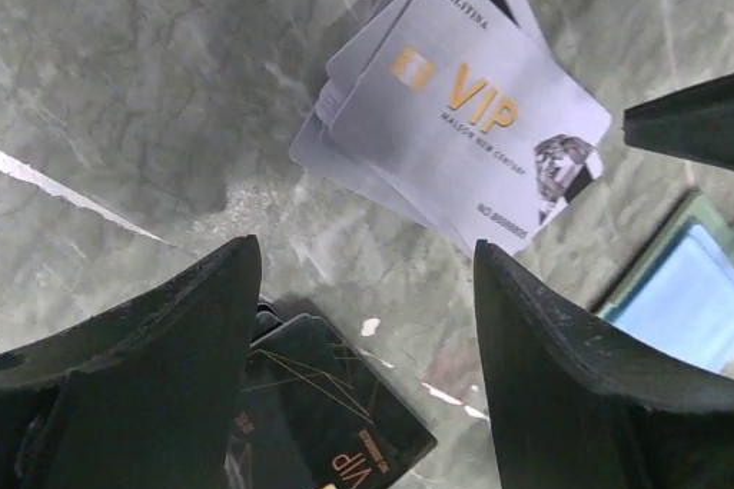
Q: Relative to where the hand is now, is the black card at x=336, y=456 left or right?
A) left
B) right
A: A)
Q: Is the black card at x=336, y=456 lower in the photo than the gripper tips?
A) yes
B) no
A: A)
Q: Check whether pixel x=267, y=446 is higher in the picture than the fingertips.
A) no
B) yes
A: A)
